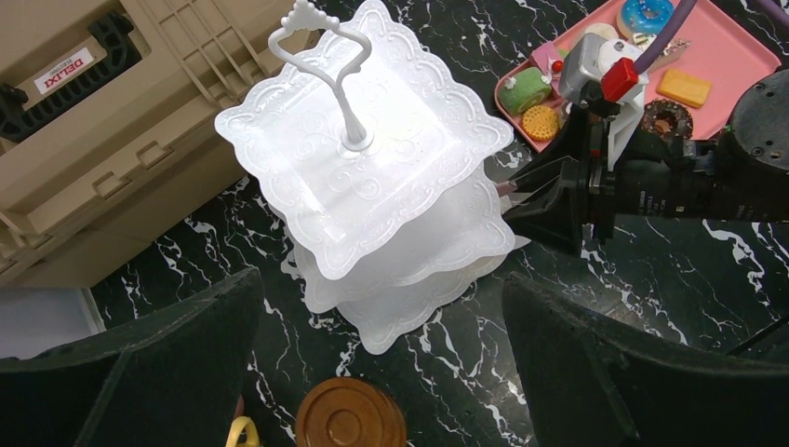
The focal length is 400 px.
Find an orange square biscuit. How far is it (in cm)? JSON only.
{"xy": [686, 88], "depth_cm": 50.2}
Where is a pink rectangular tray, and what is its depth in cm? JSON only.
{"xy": [711, 28], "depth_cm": 52.5}
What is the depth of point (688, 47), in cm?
52.2
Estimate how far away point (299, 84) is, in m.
0.282
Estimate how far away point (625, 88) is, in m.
0.230
